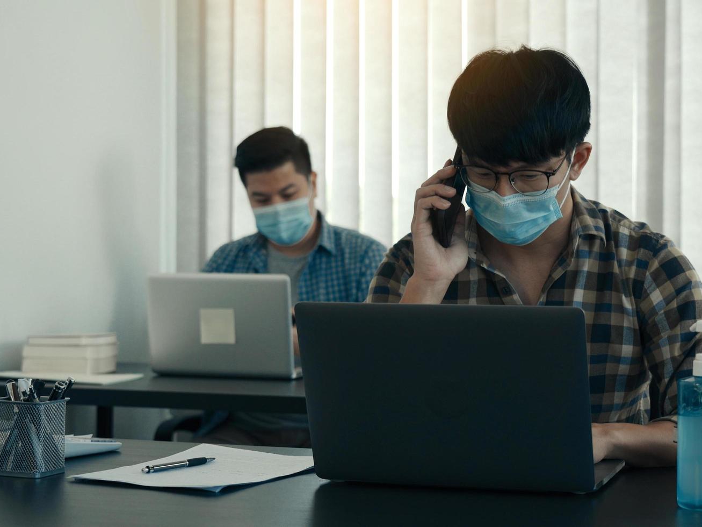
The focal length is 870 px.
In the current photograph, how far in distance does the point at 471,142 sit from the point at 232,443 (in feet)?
4.65

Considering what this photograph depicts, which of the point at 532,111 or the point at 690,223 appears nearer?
the point at 532,111

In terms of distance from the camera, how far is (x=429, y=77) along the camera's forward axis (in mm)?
3278

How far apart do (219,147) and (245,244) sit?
2.36ft

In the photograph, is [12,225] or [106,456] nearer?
[106,456]

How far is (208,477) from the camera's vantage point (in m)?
1.16

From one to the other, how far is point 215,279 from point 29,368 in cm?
62

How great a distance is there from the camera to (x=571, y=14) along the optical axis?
3.14 meters

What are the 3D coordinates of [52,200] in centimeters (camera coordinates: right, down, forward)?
(-92, -19, 272)

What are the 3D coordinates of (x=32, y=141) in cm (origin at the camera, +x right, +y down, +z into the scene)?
(-95, -36, 262)

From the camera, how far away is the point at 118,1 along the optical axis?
3.12 meters

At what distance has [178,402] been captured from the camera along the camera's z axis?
2.15 metres

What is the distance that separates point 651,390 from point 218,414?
4.71 ft

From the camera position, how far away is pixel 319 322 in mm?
1061

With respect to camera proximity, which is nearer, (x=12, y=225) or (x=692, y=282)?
(x=692, y=282)

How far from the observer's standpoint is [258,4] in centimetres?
346

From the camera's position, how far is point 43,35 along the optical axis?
269 centimetres

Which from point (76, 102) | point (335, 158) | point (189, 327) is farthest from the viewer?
point (335, 158)

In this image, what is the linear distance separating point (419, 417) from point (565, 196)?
2.20 feet

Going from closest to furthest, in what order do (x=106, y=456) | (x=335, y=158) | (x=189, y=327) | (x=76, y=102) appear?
(x=106, y=456), (x=189, y=327), (x=76, y=102), (x=335, y=158)

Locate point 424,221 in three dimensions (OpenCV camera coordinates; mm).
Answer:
(134, -76, 1596)

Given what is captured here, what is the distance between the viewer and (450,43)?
10.7ft

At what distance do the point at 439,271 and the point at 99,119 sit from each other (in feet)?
5.98
